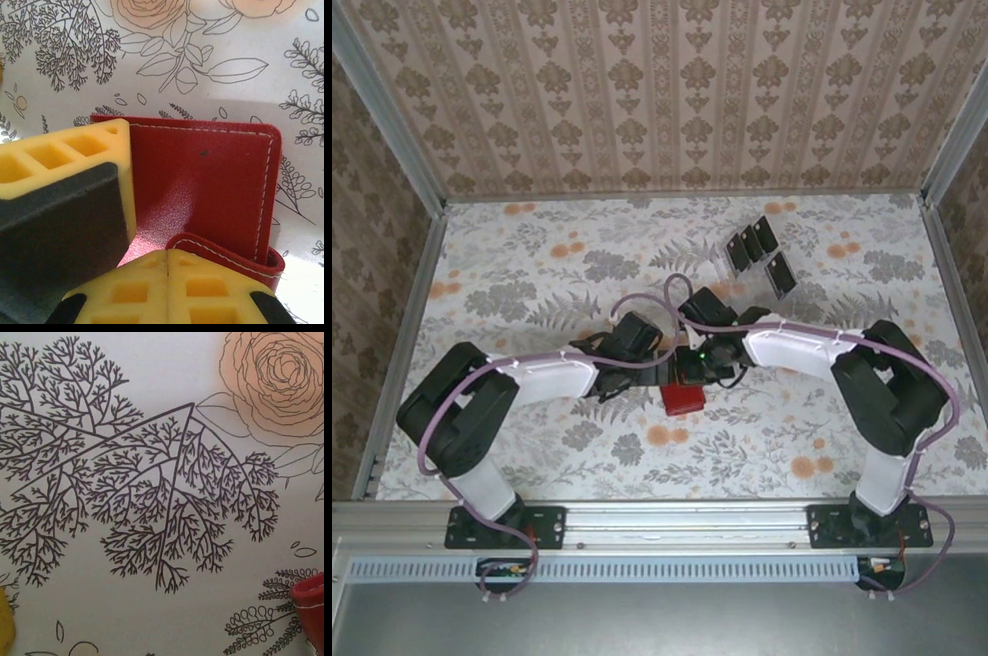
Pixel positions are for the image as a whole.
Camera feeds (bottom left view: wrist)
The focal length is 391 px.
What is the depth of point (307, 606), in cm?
9.5
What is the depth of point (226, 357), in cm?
10.4
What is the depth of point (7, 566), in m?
0.093
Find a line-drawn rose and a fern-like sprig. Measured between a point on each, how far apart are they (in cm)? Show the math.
Line-drawn rose: pixel (286, 368), depth ≈ 10.6 cm
Fern-like sprig: pixel (101, 478), depth ≈ 9.7 cm
Difference in the image plane ≈ 5.7 cm
Depth difference = 10.6 - 9.7 = 0.9 cm
Straight-line distance = √(difference in the image plane² + depth difference²) = √(5.7² + 0.9²) = 5.8 cm
